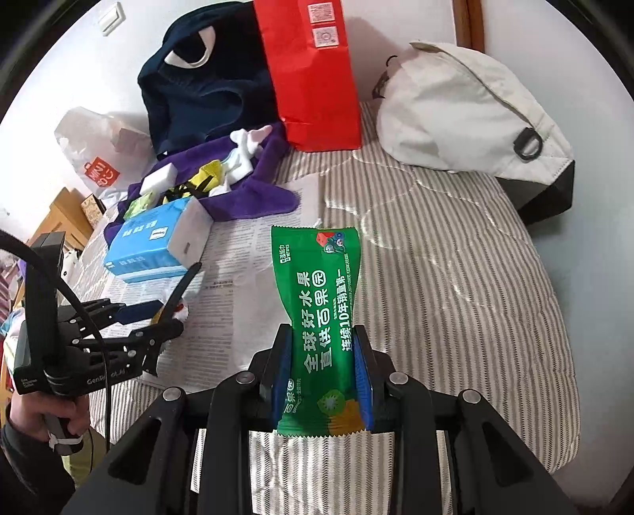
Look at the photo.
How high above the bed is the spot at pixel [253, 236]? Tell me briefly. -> Measured up from the bed, the spot at pixel [253, 236] is at 0 centimeters.
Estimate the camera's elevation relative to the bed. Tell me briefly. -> The camera is 19 centimeters above the bed.
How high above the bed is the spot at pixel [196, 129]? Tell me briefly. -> The spot at pixel [196, 129] is 6 centimeters above the bed.
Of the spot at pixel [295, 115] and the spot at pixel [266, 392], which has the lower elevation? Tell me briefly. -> The one that's lower is the spot at pixel [295, 115].
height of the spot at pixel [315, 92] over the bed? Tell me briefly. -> Relative to the bed, the height of the spot at pixel [315, 92] is 10 centimeters.
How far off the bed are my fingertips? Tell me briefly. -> The tool tip's height over the bed is 6 centimeters.
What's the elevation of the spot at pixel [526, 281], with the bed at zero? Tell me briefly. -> The spot at pixel [526, 281] is 0 centimeters above the bed.
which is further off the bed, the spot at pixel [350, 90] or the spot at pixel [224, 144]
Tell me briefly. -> The one that's higher is the spot at pixel [350, 90].
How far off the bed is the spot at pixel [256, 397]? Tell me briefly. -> The spot at pixel [256, 397] is 11 centimeters above the bed.
